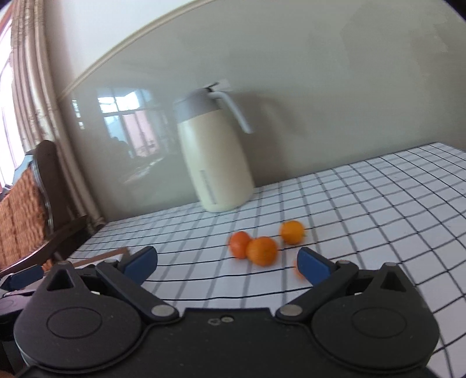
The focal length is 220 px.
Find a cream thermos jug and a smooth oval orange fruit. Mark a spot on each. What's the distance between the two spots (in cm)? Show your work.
Cream thermos jug: pixel (212, 151), depth ≈ 44.5 cm
Smooth oval orange fruit: pixel (261, 251), depth ≈ 26.2 cm
Offset in the image plane ≈ 17.7 cm
Depth offset = 44.5 − 26.2 = 18.3 cm
Distance = √(offset in the image plane² + depth offset²) = √(17.7² + 18.3²) = 25.5 cm
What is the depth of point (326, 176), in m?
0.478
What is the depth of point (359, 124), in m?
0.471
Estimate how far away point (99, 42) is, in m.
0.530
